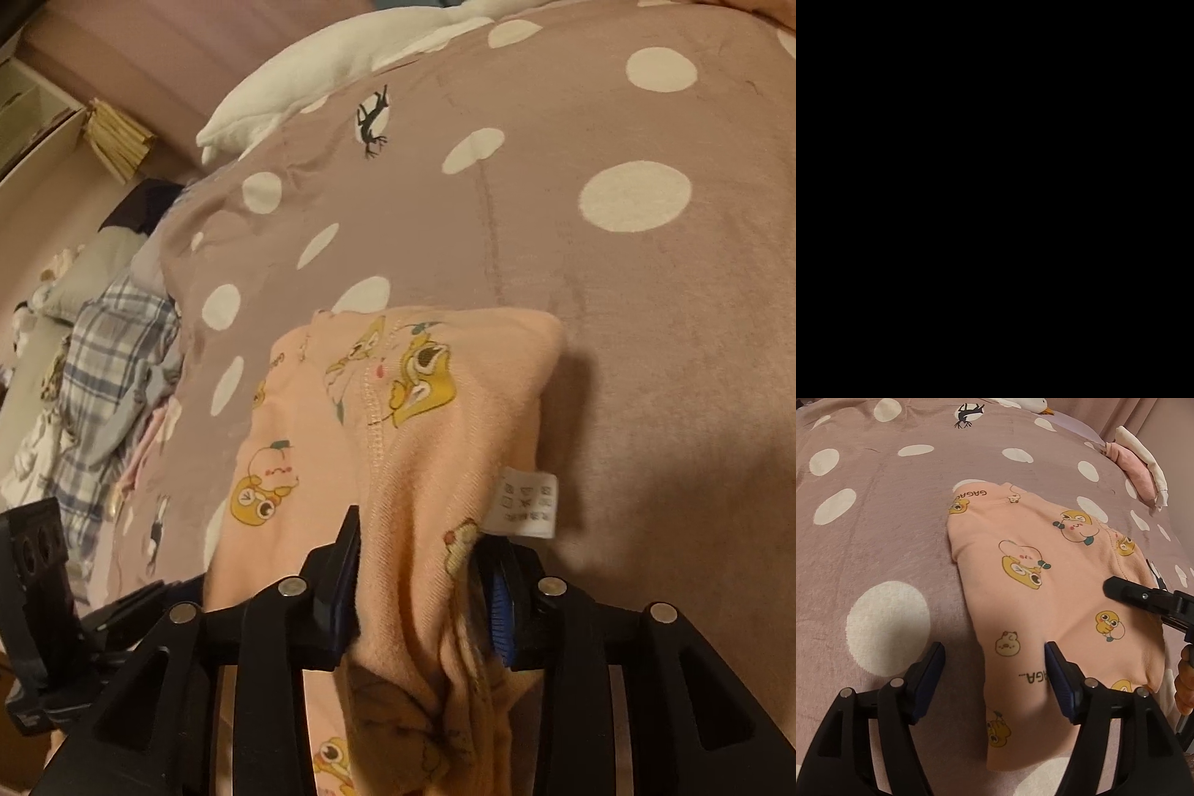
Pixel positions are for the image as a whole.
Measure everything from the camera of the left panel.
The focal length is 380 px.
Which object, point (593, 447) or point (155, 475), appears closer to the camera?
point (593, 447)

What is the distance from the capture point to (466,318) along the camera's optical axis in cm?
11.9

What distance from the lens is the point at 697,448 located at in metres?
0.087

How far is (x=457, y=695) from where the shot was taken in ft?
0.231

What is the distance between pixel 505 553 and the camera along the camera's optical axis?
3.31 inches

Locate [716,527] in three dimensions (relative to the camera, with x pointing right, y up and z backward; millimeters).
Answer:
(89, -35, -73)

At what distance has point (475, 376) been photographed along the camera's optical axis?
98mm

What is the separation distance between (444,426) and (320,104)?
0.563m

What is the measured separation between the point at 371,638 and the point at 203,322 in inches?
21.31

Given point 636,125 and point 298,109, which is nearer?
point 636,125

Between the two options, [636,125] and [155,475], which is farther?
[155,475]

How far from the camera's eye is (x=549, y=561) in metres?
0.103

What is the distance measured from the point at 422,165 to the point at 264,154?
0.283m

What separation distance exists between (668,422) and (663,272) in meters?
0.067

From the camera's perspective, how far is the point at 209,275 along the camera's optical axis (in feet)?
1.675

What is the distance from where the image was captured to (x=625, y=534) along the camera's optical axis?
9.2 centimetres

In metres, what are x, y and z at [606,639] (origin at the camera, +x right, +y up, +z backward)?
(0.044, -0.051, -0.059)
